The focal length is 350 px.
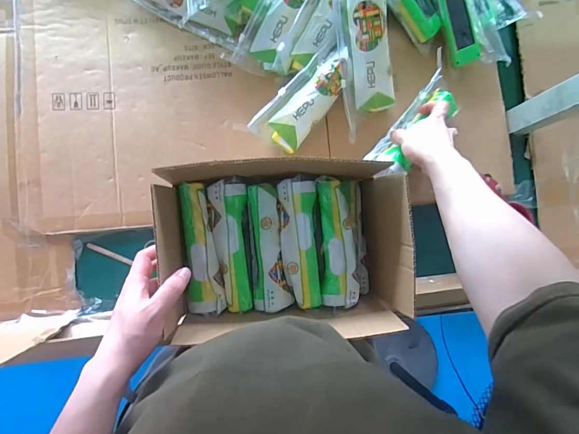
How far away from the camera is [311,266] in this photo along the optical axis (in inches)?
18.21

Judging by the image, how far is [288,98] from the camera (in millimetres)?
533

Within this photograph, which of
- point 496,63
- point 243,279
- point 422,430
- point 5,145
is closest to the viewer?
point 422,430

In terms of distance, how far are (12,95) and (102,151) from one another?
0.521 ft

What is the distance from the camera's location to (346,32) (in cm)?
51.0

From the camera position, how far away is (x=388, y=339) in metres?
1.25

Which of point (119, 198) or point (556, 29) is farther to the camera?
point (556, 29)

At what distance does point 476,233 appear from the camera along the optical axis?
13.67 inches

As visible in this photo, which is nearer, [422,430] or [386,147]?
[422,430]

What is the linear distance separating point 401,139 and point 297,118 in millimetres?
155

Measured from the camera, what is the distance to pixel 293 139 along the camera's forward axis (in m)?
0.54

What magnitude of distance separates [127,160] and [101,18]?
0.24 meters

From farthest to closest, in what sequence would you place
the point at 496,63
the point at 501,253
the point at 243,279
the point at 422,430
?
the point at 496,63
the point at 243,279
the point at 501,253
the point at 422,430

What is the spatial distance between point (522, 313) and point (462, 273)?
8.7cm

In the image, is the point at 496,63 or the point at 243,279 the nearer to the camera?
the point at 243,279

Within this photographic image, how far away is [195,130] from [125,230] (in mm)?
191

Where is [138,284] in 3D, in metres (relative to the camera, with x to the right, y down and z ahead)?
(-0.162, 0.072, 0.379)

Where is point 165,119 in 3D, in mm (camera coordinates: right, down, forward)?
(-198, -155, 565)

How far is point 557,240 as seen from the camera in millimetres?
598

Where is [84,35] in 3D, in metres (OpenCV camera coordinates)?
(-0.329, -0.292, 0.568)

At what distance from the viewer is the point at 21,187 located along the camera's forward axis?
1.735 ft

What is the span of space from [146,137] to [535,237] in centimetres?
52.9

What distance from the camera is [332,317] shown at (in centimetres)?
44.5
